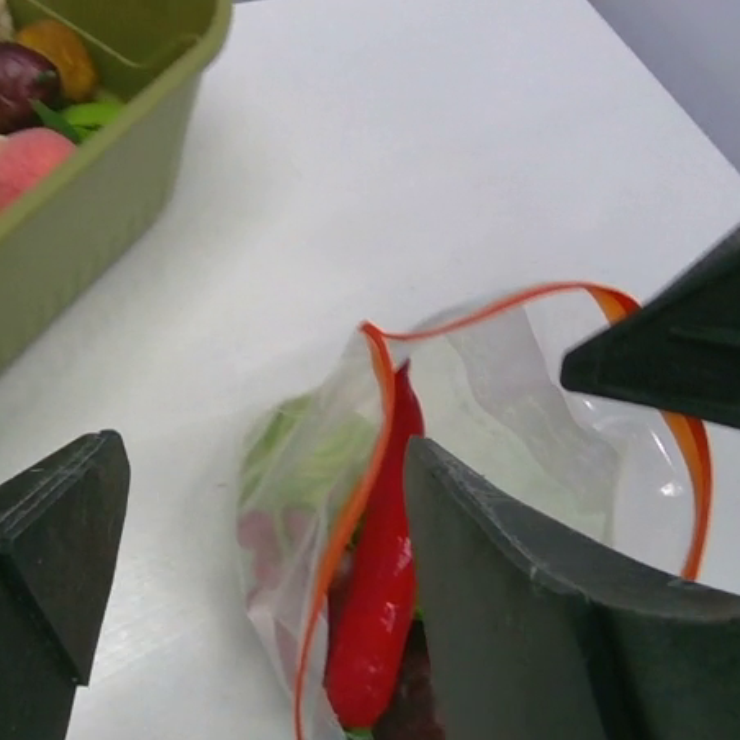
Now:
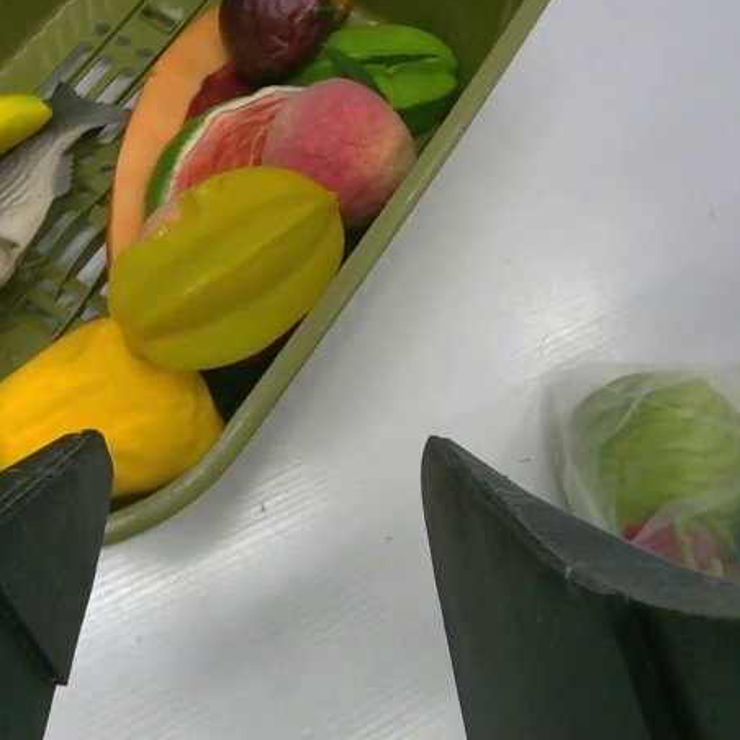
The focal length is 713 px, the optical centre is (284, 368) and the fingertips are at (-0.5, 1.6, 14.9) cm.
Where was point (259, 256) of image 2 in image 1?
out of view
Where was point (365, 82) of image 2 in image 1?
[63, 132]
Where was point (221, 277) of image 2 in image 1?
out of view
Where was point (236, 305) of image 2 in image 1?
out of view
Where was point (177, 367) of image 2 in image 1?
out of view
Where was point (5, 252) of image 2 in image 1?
out of view
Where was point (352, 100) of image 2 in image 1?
[44, 142]
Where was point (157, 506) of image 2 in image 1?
out of view
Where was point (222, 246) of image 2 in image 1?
out of view
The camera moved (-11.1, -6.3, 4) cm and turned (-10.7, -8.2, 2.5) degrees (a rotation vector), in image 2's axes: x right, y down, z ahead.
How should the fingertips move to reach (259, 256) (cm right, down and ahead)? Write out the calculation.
Same point in image 1: out of view, so can't triangulate
Estimated depth ≈ 23.4 cm
Right of the camera = (x - centre x) × depth / focal length = (259 - 284) × 23.4 / 713 = -0.8 cm
Down from the camera = (y - centre y) × depth / focal length = (256 - 368) × 23.4 / 713 = -3.7 cm
Offset = (right, down, depth) - fingertips = (-0.8, -3.7, 23.4) - (-0.5, 1.6, 14.9) = (-0.3, -5.3, 8.5) cm
Between the fingers? no
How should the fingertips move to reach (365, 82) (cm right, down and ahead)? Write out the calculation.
Same point in image 1: (63, 132)
Lens distortion: small
Corrected for the turn = (63, 132) rotated by (10.7, 8.2, -2.5) degrees = (144, -7)
Disparity in x = 144 - 365 = -221 px
Pixels from centre = 144 - 284 = -140 px
Depth = (focal length × move right - pixels from centre × move ahead) / disparity = (713 × (-11.1) - (-140) × 4) / (-221) = (-7914.3 - (-560)) / (-221) = -7354.3 / (-221) = 33.3 cm
Right of the camera = (x - centre x) × depth / focal length = (365 - 284) × 33.3 / 713 = 3.8 cm
Down from the camera = (y - centre y) × depth / focal length = (82 - 368) × 33.3 / 713 = -13.4 cm
Offset = (right, down, depth) - fingertips = (3.8, -13.4, 33.3) - (-0.5, 1.6, 14.9) = (4.3, -15.0, 18.4) cm
Between the fingers? no
